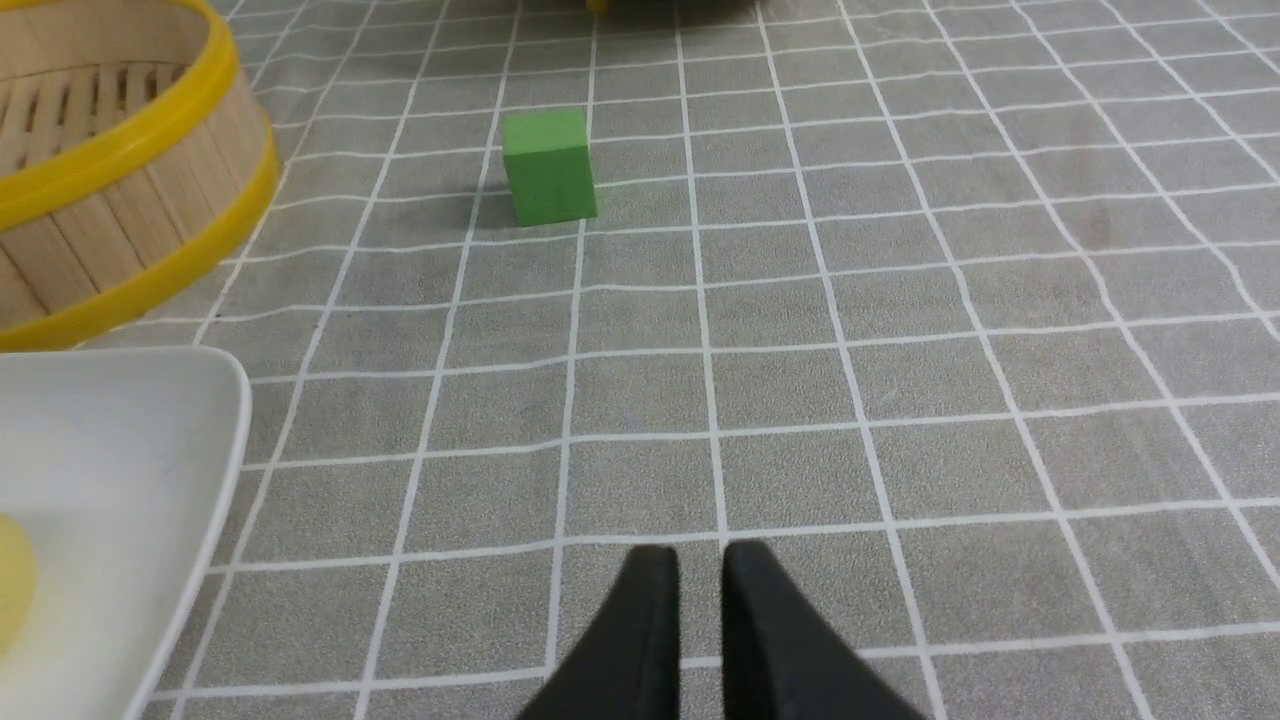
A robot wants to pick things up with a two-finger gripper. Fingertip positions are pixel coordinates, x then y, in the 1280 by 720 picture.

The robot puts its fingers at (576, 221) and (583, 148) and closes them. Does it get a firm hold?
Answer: Yes

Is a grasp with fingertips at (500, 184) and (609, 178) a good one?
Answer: Yes

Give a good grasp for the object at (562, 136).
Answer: [[489, 192], [618, 178]]

